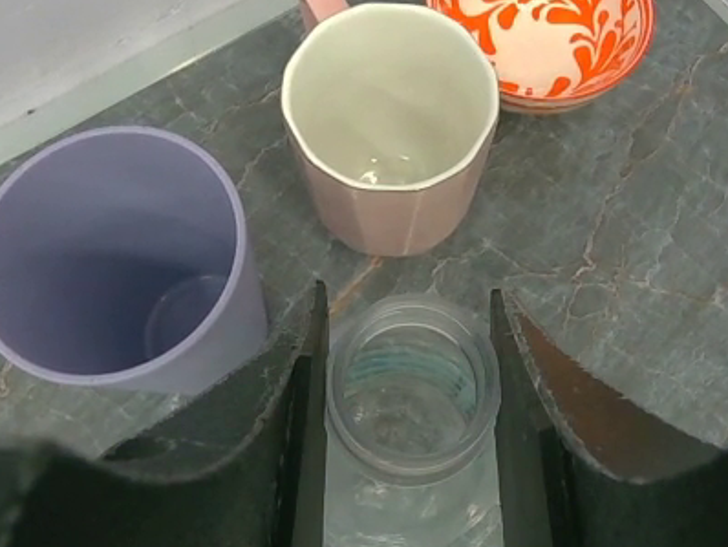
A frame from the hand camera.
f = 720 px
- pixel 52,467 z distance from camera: 4.1 centimeters
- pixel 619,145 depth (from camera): 38.0 centimeters
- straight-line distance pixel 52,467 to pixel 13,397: 34.7 centimeters
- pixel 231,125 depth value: 39.3 centimeters
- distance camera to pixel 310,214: 37.5 centimeters
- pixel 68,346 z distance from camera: 27.1 centimeters
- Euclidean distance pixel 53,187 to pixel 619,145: 28.0 centimeters
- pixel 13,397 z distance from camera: 35.3 centimeters
